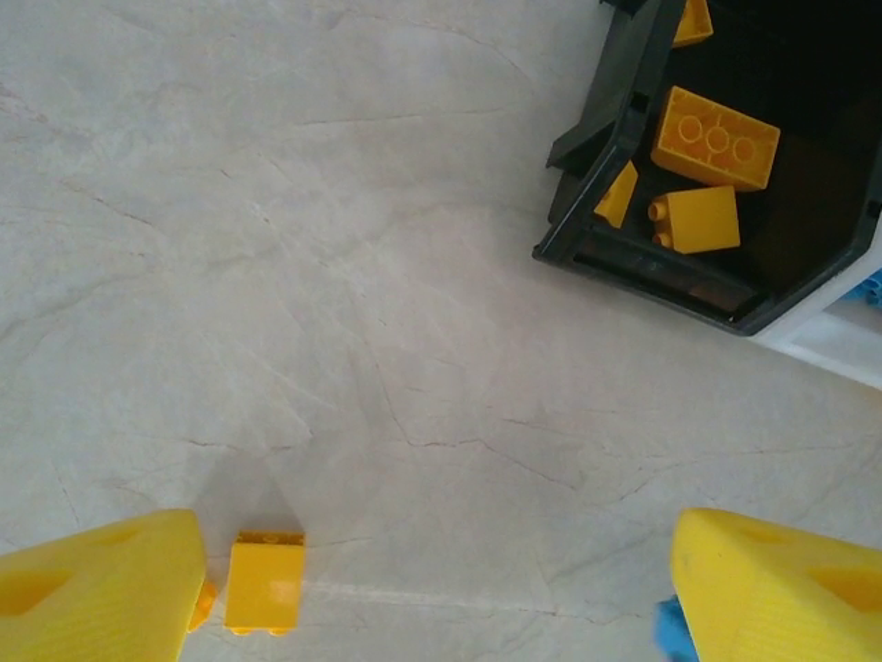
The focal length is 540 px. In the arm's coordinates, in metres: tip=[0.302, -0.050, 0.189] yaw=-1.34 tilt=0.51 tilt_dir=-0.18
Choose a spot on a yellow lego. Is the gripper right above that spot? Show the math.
Yellow lego: pixel (709, 144)
Going straight down, the gripper lands at: (357, 410)
Offset right in the image ≈ 0.170 m
Offset up in the image ≈ 0.129 m
Image right, in the arm's axes = (cos(yaw), sin(yaw)) = (cos(-1.34), sin(-1.34)) = (0.229, -0.973)
Image up, in the arm's axes = (-sin(yaw), cos(yaw)) = (0.973, 0.229)
Move = offset right × image right + offset up × image up = 0.170 × (0.229, -0.973) + 0.129 × (0.973, 0.229) = (0.164, -0.136) m
Target = tip + move = (0.302, -0.050) + (0.164, -0.136) = (0.466, -0.186) m
Length of the move = √(0.164² + (-0.136)²) = 0.213 m
Lined up (within 0.02 m)? 0.213 ≥ 0.02, so no
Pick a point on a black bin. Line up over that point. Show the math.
Black bin: pixel (797, 65)
Going straight down, the gripper lands at: (357, 410)
Offset right in the image ≈ 0.226 m
Offset up in the image ≈ 0.175 m
Image right, in the arm's axes = (cos(yaw), sin(yaw)) = (cos(-1.34), sin(-1.34)) = (0.229, -0.973)
Image up, in the arm's axes = (-sin(yaw), cos(yaw)) = (0.973, 0.229)
Move = offset right × image right + offset up × image up = 0.226 × (0.229, -0.973) + 0.175 × (0.973, 0.229) = (0.222, -0.180) m
Target = tip + move = (0.302, -0.050) + (0.222, -0.180) = (0.524, -0.230) m
Length of the move = √(0.222² + (-0.180)²) = 0.286 m
Lined up before moving (within 0.02 m)? 0.286 ≥ 0.02, so no
